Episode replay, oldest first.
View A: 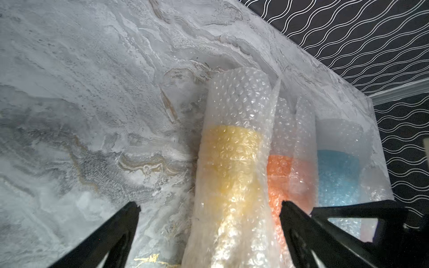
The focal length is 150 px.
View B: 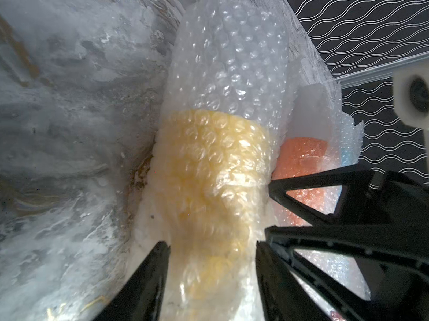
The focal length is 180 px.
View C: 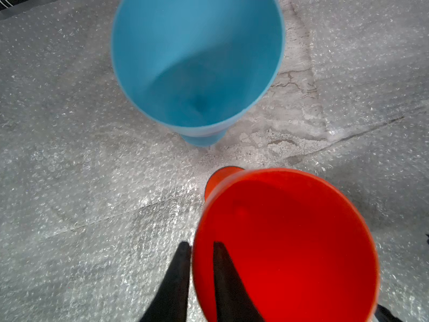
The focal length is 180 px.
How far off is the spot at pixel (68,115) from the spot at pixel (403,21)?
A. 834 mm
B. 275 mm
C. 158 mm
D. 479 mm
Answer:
D
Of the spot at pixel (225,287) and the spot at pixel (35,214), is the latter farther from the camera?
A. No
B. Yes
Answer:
B
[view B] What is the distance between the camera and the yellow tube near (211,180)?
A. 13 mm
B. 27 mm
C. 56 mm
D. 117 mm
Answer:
D
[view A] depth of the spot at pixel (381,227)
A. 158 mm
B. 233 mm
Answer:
A
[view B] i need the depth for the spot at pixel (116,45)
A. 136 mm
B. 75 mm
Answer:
A
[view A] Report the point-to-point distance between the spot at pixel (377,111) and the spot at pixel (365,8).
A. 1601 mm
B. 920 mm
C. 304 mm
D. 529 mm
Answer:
D
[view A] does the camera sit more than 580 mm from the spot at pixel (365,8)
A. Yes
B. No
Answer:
B
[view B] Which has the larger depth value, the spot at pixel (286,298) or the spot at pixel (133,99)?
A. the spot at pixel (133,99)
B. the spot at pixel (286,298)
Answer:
A
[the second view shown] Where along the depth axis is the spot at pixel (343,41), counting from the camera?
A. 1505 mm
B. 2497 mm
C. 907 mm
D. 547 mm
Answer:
D
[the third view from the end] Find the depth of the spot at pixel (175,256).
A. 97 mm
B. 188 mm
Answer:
B
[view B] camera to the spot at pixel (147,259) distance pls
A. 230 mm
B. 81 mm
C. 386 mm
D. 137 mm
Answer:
B
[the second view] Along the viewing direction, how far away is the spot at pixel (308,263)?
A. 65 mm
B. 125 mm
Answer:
B
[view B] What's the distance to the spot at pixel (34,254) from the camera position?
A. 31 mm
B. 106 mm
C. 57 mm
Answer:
B
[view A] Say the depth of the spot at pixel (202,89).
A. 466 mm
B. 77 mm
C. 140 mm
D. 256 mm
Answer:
D
